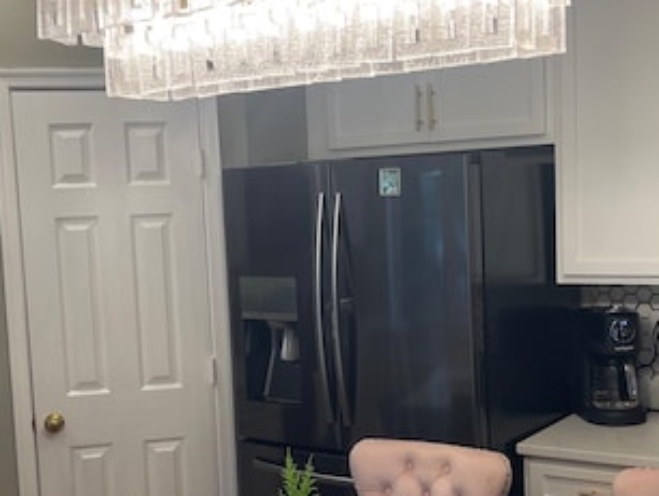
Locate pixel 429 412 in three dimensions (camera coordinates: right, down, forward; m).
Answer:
(0.29, 0.48, 3.04)

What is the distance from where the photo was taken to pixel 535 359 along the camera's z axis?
3.19m

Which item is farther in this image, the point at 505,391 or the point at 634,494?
the point at 505,391

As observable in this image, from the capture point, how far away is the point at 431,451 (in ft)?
8.16

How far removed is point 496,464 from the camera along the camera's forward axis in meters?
2.39

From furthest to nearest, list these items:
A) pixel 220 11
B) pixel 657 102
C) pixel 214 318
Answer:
pixel 214 318 > pixel 657 102 > pixel 220 11

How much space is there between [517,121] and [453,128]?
220mm

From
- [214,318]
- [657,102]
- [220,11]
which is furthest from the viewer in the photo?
[214,318]

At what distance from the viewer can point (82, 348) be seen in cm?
347

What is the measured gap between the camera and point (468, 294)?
294 cm

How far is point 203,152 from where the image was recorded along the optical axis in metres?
3.57

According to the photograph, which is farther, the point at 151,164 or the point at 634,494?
the point at 151,164

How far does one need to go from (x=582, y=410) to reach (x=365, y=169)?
106cm

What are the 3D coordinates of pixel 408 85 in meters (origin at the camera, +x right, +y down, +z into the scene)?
(0.26, -0.53, 3.44)

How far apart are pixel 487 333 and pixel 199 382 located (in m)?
1.11

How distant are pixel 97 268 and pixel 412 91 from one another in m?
1.19

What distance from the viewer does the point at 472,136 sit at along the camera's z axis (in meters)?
3.33

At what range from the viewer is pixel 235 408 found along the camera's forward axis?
3481 mm

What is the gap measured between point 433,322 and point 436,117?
744 millimetres

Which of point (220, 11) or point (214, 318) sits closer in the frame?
point (220, 11)

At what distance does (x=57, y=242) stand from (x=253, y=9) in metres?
1.77

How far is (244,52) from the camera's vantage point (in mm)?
1937

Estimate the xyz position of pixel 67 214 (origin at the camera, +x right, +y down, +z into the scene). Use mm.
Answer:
(-851, -107, 3437)
